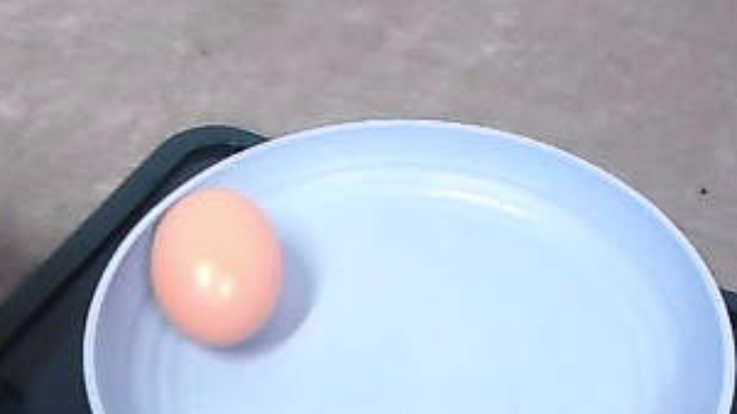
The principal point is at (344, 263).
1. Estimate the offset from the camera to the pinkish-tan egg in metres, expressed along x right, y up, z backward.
(-0.040, 0.001, -0.346)
